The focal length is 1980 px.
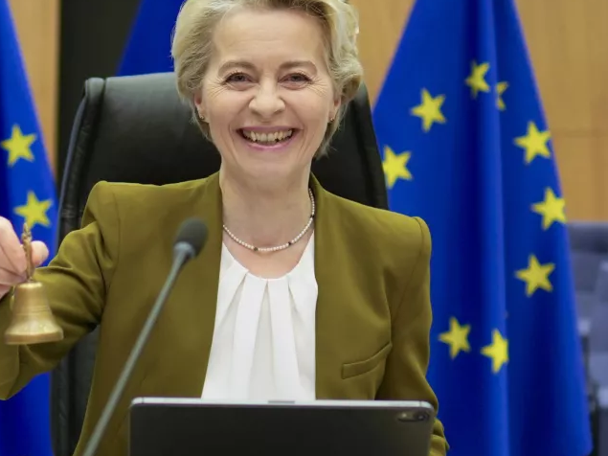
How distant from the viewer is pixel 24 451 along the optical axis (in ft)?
15.2

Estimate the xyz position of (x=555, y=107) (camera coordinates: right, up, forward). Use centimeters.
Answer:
(130, 62, 1027)

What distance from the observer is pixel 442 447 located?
2.70 m

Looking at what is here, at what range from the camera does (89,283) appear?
2677 millimetres

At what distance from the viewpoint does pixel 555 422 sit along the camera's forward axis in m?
4.34

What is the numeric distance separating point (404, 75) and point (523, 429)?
85 centimetres

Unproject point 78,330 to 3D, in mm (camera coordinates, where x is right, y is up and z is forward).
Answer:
(-301, -138, 2638)

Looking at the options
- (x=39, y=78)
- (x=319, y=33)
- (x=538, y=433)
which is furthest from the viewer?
(x=39, y=78)

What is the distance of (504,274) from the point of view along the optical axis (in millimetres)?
4298

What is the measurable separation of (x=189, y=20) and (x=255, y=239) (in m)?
0.34

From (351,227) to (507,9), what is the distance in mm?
1653

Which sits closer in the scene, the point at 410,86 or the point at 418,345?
the point at 418,345

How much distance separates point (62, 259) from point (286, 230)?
361 mm

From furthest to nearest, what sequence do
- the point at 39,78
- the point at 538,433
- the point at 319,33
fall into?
the point at 39,78 > the point at 538,433 > the point at 319,33

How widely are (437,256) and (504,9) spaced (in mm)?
574

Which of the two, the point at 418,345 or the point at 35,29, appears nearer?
the point at 418,345

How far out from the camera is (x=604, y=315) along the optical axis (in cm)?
668

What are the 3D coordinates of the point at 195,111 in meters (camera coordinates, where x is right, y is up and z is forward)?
(-0.16, 0.17, 2.87)

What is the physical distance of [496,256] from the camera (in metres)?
4.26

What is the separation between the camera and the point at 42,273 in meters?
2.61

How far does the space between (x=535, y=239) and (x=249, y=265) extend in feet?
5.51

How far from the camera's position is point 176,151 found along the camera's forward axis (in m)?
3.04

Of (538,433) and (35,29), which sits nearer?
(538,433)
